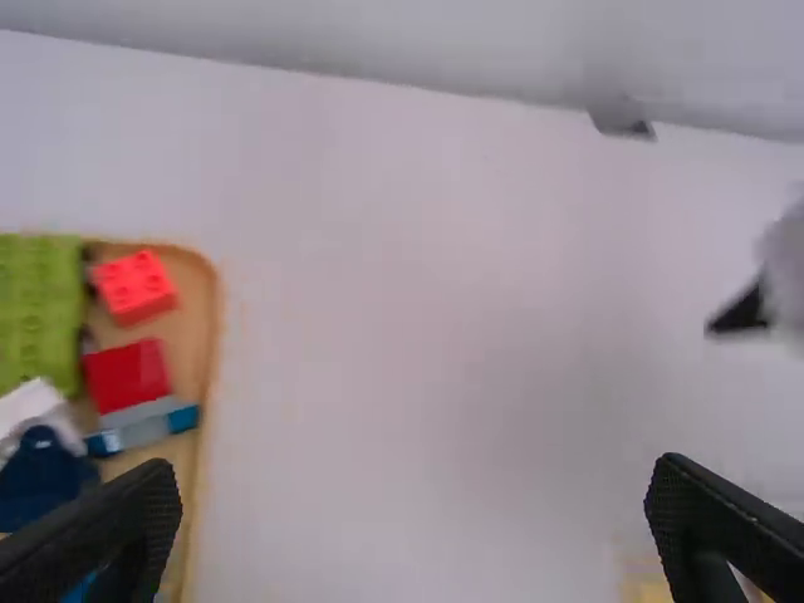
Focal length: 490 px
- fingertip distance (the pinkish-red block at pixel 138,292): 22.5 cm.
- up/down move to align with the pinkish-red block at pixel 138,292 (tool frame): Down by 3.5 cm.
